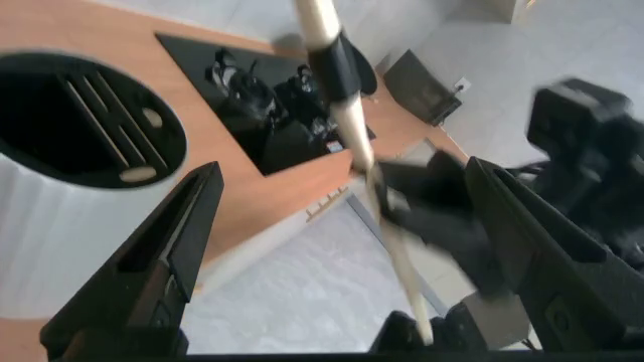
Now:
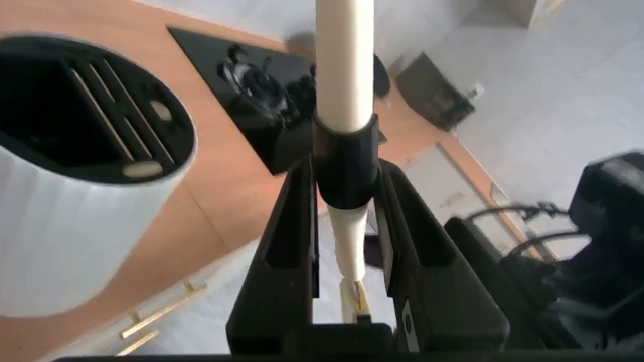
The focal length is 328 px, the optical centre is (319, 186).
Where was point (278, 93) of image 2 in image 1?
[266, 94]
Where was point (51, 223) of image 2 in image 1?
[54, 228]
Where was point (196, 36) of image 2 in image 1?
[185, 42]
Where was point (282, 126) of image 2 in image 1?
[271, 127]
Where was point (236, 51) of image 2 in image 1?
[224, 55]
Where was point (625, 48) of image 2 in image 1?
[603, 40]
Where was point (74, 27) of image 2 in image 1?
[62, 37]
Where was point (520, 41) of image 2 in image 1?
[503, 36]
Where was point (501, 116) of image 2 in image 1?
[487, 109]
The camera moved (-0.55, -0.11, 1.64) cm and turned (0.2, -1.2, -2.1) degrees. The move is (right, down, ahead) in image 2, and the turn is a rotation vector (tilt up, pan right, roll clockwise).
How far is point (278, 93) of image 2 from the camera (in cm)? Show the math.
Match in image 1: (266, 94)
Lens distortion: small
Without the rotation = (266, 94) rotated by (-0.2, 1.2, 2.1) degrees = (276, 94)
Parallax in x = 276 - 278 = -2 px, too small to triangulate
Depth by eye ≈ 80.5 cm
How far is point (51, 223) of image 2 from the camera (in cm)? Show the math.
Match in image 1: (54, 228)
Lens distortion: small
Without the rotation = (54, 228) rotated by (-0.2, 1.2, 2.1) degrees = (64, 219)
Parallax in x = 64 - 51 = 13 px
Pixels from centre = 64 - 319 = -255 px
Depth = (focal length × move right - pixels from centre × move ahead) / parallax = (328 × (-0.55) - (-255) × 1.64) / 13 = (-180.4 - (-418.2)) / 13 = 237.8 / 13 = 18.3 cm
